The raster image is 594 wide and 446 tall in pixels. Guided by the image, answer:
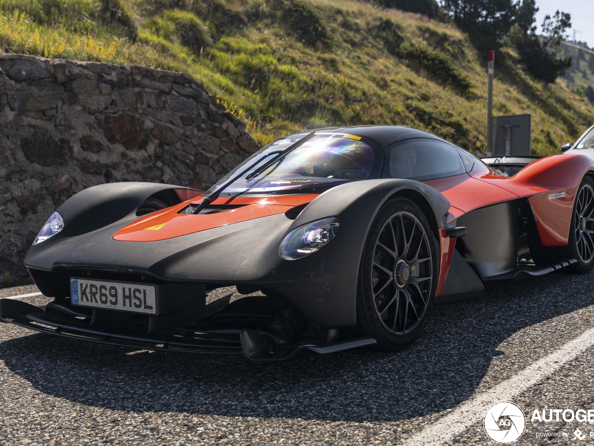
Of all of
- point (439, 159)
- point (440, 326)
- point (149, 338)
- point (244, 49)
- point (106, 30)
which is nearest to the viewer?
point (149, 338)

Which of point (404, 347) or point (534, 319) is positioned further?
point (534, 319)

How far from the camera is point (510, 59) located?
32.4 m

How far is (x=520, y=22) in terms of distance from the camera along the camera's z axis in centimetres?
3527

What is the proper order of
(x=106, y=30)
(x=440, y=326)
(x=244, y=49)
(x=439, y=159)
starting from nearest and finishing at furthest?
(x=440, y=326), (x=439, y=159), (x=106, y=30), (x=244, y=49)

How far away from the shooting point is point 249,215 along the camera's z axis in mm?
2927

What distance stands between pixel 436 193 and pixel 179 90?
504 cm

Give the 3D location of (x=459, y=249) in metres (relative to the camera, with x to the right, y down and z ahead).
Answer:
(1.02, 0.17, 3.41)

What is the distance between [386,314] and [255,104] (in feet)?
25.1

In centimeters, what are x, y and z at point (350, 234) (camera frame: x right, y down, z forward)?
(24, 5, 244)

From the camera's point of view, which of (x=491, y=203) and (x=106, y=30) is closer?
(x=491, y=203)

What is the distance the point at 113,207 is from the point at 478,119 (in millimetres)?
16964

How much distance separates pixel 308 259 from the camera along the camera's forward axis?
92.8 inches

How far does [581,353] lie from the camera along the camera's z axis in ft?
8.57

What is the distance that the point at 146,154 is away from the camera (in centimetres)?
667

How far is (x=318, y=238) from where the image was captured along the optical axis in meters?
2.44

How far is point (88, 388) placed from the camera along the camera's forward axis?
2371 millimetres

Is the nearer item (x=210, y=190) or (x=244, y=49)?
(x=210, y=190)

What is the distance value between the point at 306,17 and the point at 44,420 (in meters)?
16.9

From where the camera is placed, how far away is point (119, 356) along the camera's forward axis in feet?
9.19

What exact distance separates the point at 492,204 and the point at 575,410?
181 centimetres

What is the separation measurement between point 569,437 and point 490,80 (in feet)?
33.8

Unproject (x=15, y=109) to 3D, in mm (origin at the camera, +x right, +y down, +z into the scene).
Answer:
(-2854, -1145, 5605)
